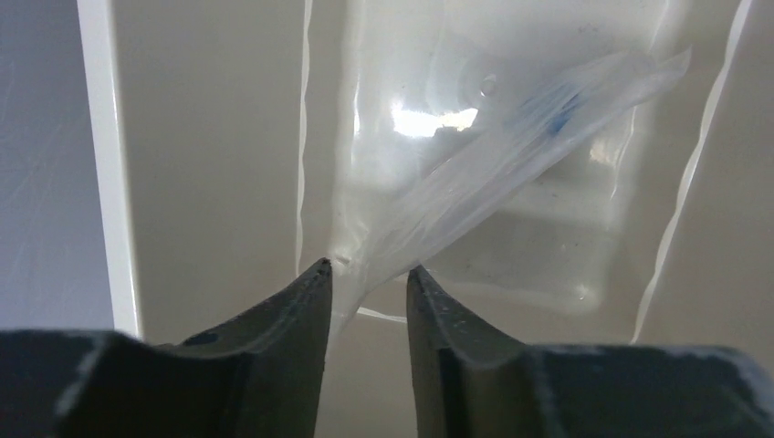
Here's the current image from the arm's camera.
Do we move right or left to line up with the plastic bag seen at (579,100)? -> Right.
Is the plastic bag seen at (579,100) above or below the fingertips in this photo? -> Above.
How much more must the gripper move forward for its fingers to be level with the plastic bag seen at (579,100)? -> Roughly 9.7 centimetres.
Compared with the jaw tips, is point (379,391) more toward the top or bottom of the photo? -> Bottom.
